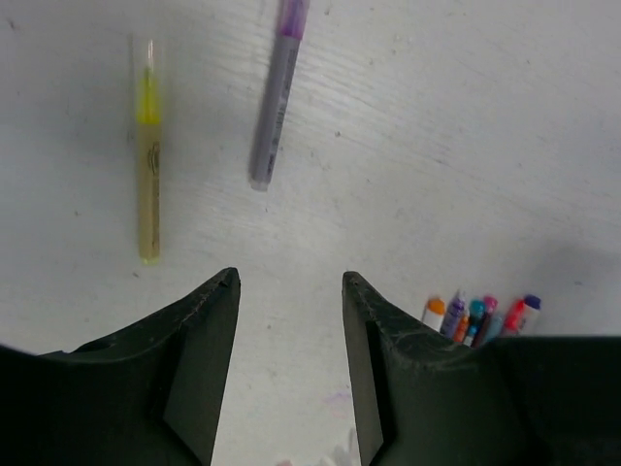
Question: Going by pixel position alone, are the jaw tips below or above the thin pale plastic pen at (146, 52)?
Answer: Below

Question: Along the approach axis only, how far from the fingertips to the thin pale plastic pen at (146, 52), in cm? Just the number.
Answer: 10.3

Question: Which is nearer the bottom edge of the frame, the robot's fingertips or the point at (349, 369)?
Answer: The point at (349, 369)

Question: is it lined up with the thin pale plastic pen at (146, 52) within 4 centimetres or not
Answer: Nope

